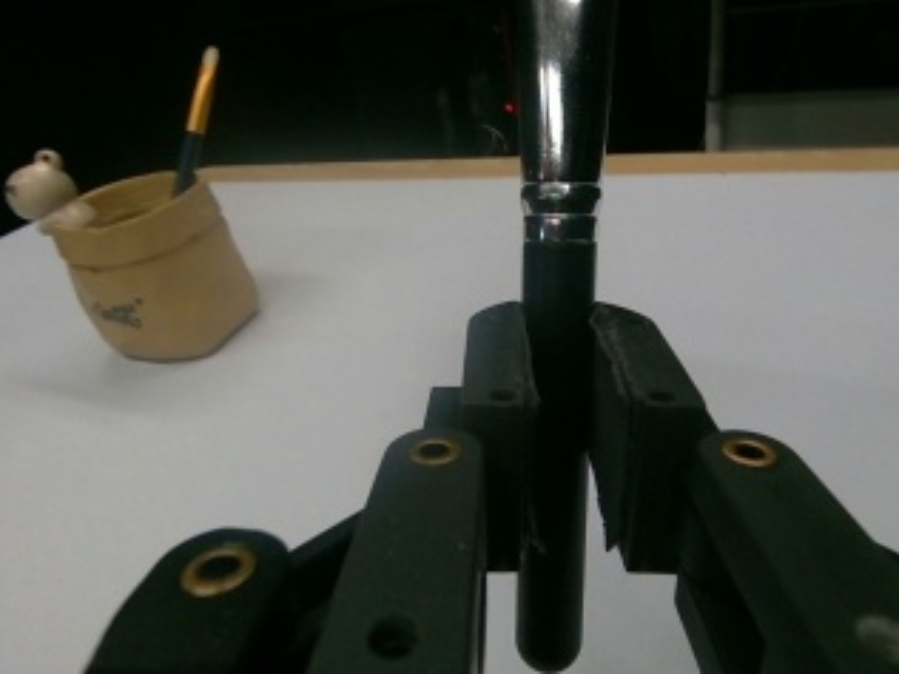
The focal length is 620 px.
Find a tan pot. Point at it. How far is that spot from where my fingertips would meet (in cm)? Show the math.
Where the fingertips would meet: pixel (551, 368), depth ≈ 11.2 cm
Tan pot: pixel (163, 280), depth ≈ 28.8 cm
Forward = object depth - fingertip depth = 28.8 - 11.2 = 17.6 cm
Right of the fingertips ≈ -16.8 cm
Down from the fingertips ≈ -3.1 cm
Straight-line distance = √(forward² + right² + down²) = √(17.6² + (-16.8)² + (-3.1)²) = 24.5 cm
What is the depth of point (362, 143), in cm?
154.4
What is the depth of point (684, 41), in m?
1.536
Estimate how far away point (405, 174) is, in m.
0.559
